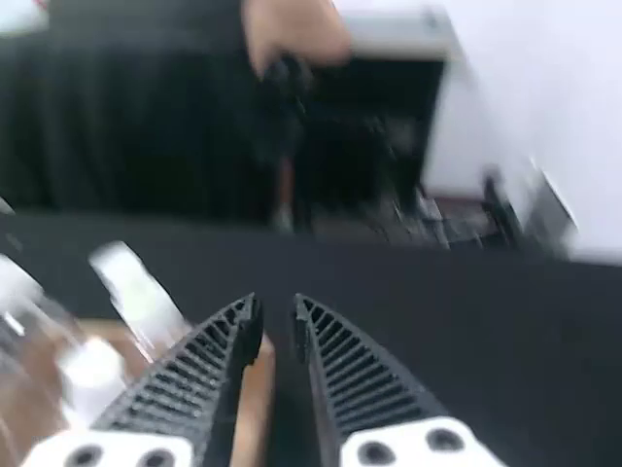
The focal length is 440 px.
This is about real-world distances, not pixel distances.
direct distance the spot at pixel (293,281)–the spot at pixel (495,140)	1.25 metres
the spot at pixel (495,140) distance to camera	1.41 metres
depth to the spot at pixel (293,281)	0.37 metres
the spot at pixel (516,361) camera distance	0.31 metres
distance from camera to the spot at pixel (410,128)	1.57 metres
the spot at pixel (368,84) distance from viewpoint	1.47 metres
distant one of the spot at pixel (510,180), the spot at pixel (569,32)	the spot at pixel (510,180)
